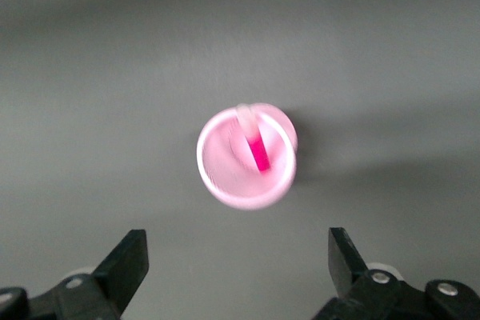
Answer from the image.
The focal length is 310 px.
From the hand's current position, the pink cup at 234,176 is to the left.
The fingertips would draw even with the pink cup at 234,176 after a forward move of 0.17 m.
